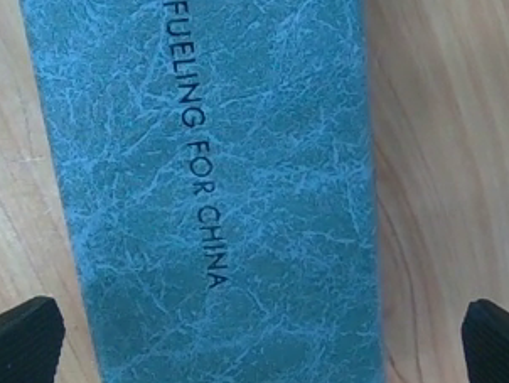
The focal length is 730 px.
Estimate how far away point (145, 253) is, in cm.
15.5
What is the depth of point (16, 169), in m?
0.185
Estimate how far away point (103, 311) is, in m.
0.160
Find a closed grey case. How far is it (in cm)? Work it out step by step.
Position in the image: (203, 75)
Opposite edges: (53, 146), (371, 124)
Size in pixels = √((371 − 53)² + (146 − 124)²) = 319 px
True size ≈ 6.4 cm
Distance from the camera = focal length × true size / size in pixels = 730 × 6.4 / 319 = 14.6 cm
